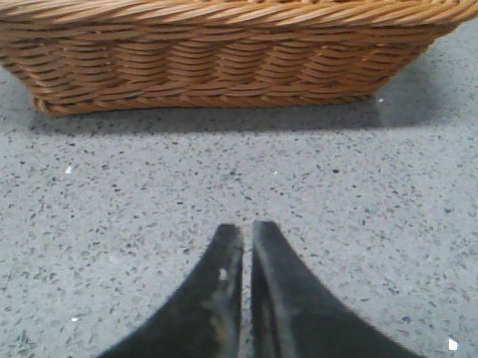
Would a move to the left bring the gripper in line with the brown basket at [112, 15]? (Y/N)
Answer: Y
The brown basket at [112, 15]: still ahead of the fingertips after they advance 10 centimetres in the direction they face? (Y/N)
Answer: N
